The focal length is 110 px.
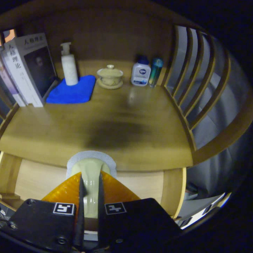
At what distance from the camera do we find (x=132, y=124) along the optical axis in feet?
0.911

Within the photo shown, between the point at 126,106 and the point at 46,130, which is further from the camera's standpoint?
the point at 126,106

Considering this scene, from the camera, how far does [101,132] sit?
24.8 cm

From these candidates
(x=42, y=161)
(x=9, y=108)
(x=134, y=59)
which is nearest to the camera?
(x=42, y=161)

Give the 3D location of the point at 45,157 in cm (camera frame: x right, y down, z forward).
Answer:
(-16.3, 7.5, 18.2)

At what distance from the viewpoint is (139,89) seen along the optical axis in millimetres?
388

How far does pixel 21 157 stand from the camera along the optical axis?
0.161 metres

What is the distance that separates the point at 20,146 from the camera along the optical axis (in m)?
0.175

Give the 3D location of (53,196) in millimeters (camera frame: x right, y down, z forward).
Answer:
(-57, 71, 64)

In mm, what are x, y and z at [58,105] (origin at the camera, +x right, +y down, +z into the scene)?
(-191, -73, 278)

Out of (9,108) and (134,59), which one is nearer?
(9,108)

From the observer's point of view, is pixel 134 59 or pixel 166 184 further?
pixel 134 59

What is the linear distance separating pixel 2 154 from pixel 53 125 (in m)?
0.192

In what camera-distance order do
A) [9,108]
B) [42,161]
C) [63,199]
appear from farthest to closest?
[9,108]
[42,161]
[63,199]

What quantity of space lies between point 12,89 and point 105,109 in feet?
0.941

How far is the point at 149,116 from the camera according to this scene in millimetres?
307

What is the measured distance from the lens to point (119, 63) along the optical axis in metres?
0.334

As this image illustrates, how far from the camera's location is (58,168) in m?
0.263

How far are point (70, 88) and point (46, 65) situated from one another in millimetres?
127

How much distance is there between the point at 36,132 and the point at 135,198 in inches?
10.53

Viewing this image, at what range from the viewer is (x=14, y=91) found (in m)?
0.184

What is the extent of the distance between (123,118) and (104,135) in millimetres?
75

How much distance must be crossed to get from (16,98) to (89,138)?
0.284 meters
